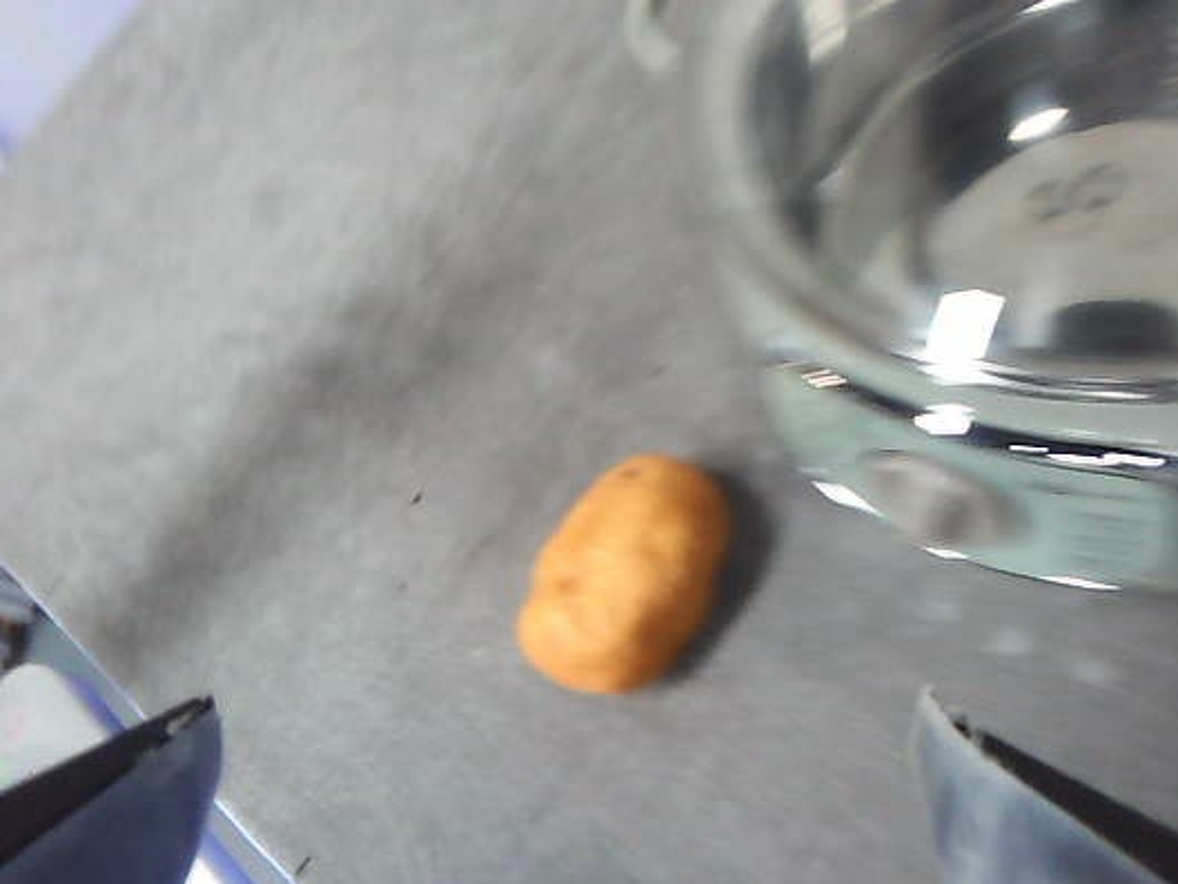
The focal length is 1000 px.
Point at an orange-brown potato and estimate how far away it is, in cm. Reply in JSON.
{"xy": [626, 568], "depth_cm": 33.9}
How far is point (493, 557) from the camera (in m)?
0.422
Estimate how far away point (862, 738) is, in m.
0.337
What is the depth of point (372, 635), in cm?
42.9
